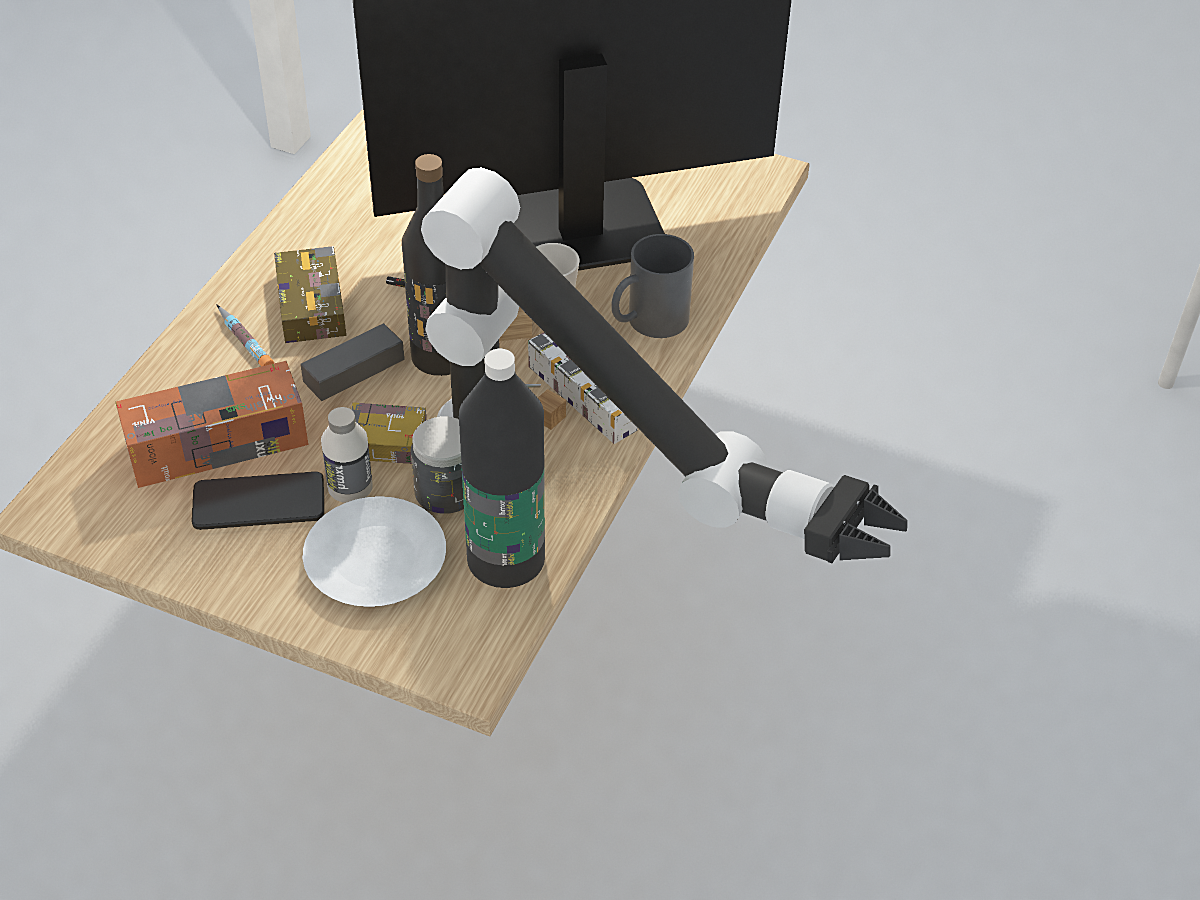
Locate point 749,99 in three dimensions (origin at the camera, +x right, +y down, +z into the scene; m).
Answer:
(0.195, -0.458, 2.264)

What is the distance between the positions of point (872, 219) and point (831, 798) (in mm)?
1324

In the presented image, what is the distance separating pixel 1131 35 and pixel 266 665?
95.47 inches

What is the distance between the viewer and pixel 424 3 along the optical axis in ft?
6.672

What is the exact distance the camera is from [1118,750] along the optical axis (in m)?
2.565

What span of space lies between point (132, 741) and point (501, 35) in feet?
3.862

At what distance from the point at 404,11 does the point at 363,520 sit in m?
0.599

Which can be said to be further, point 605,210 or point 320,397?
point 605,210

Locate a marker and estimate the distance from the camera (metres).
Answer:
(245,338), 2.171 metres

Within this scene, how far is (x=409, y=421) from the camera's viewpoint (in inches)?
80.97

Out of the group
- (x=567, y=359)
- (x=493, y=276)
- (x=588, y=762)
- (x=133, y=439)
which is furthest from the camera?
(x=588, y=762)

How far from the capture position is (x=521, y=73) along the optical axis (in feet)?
7.022

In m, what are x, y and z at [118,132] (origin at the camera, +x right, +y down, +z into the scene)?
(-0.984, -0.649, 3.540)

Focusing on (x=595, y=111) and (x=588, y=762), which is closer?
(x=595, y=111)

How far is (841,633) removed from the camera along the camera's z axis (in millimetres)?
2703

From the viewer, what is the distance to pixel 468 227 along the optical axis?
178.2cm

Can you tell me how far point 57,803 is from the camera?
2.470 meters

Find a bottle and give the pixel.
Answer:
(503, 476)

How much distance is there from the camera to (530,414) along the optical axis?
5.785 ft
